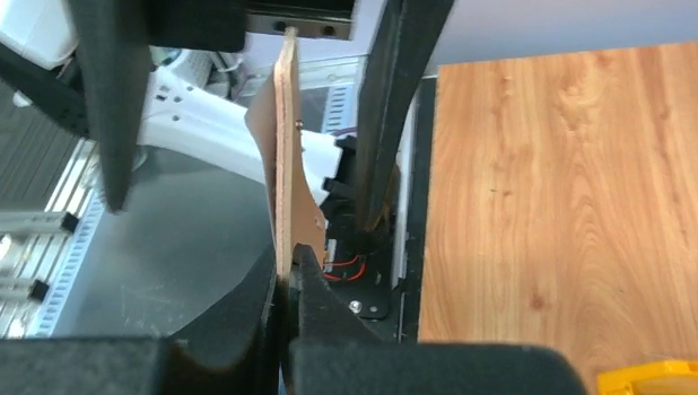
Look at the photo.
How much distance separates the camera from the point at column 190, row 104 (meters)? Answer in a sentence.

Relative to the camera, the point at column 190, row 104 sits at a depth of 0.422 metres.

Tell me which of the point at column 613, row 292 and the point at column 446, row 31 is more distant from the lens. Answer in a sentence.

Looking at the point at column 613, row 292 and the point at column 446, row 31, the one further back is the point at column 446, row 31.

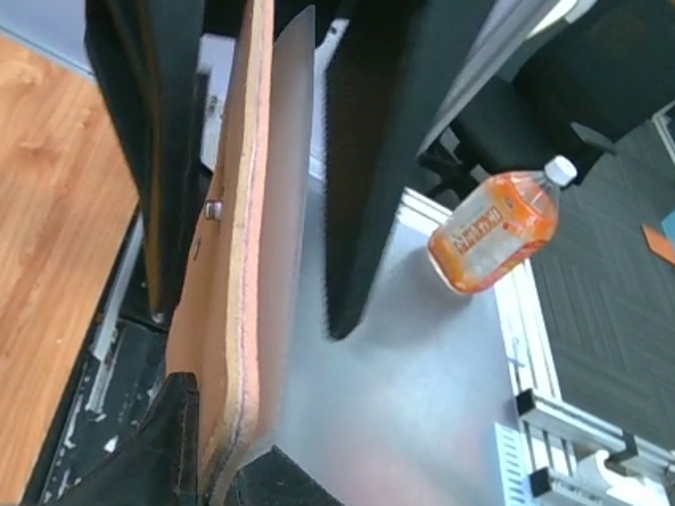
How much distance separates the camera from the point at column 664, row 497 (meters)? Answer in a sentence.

Relative to the camera, the point at column 664, row 497 sits at a depth of 0.903 metres.

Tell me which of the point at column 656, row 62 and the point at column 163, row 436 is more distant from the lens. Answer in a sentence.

Looking at the point at column 656, row 62 and the point at column 163, row 436, the one further back is the point at column 656, row 62.

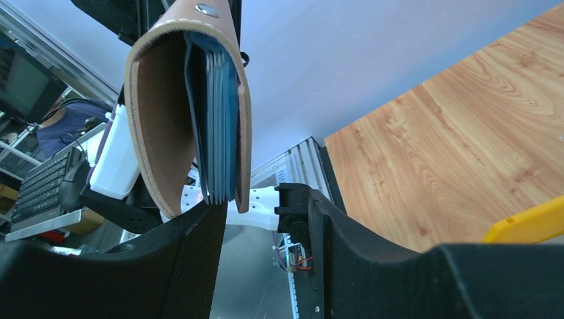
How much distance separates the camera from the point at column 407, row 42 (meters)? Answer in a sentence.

Relative to the camera, the point at column 407, row 42 sits at a depth of 0.643 metres.

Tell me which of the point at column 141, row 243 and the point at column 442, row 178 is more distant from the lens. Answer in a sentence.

Looking at the point at column 141, row 243 and the point at column 442, row 178, the one further back is the point at column 442, row 178.

